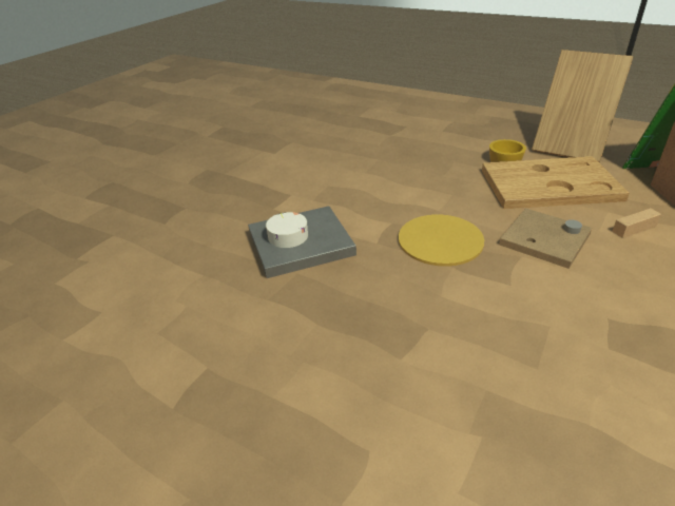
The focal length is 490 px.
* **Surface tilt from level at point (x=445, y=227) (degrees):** 0
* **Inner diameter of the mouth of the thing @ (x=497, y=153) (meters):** 0.042
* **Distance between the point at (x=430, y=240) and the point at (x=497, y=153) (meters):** 0.217
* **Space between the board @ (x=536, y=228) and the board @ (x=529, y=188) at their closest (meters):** 0.015
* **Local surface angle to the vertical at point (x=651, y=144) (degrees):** 18
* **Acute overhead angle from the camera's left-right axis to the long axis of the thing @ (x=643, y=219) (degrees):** 23
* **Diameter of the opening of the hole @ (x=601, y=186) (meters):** 0.026
